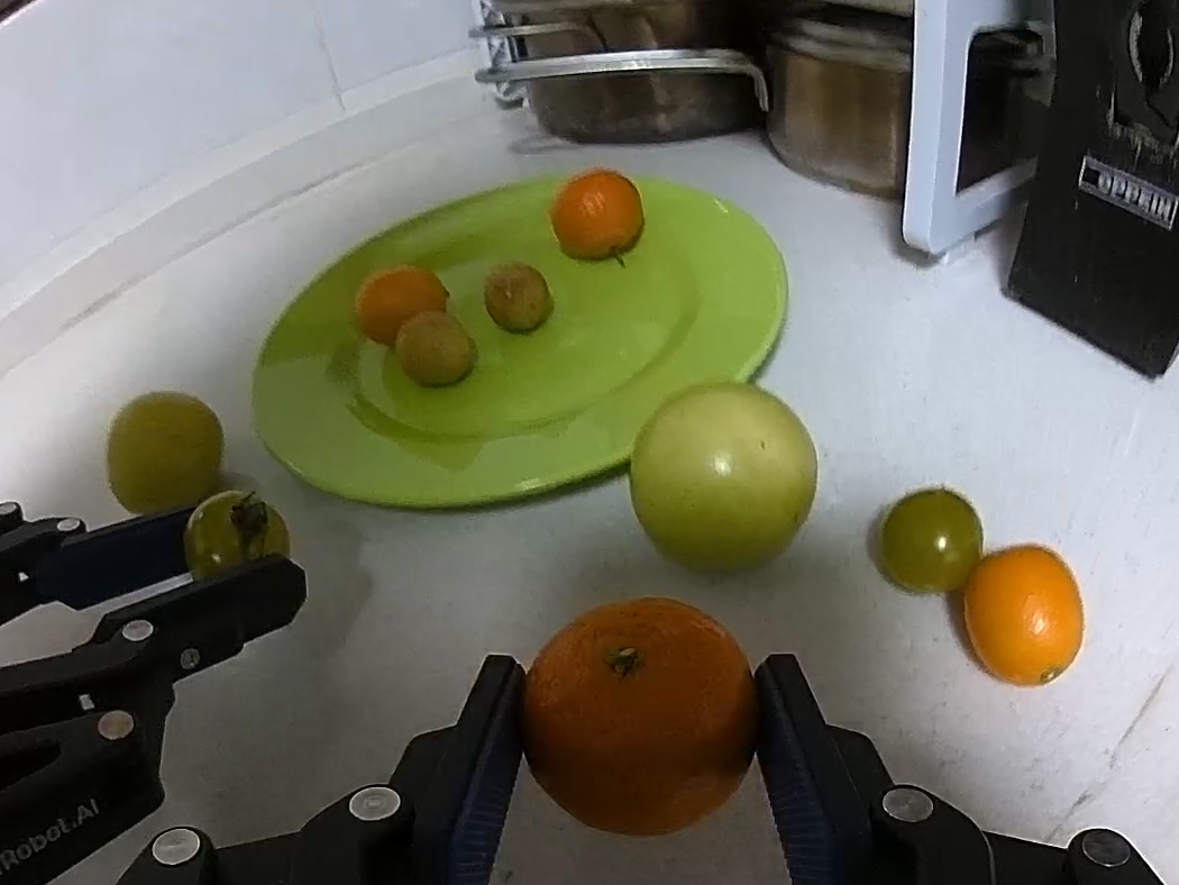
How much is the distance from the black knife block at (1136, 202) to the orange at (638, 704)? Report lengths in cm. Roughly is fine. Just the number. 25
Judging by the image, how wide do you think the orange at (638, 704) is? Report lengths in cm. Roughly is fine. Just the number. 4
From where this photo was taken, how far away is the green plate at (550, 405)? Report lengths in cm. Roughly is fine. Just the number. 24
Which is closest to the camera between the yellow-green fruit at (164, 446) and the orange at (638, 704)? orange
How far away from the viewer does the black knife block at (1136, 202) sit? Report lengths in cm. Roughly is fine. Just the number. 19
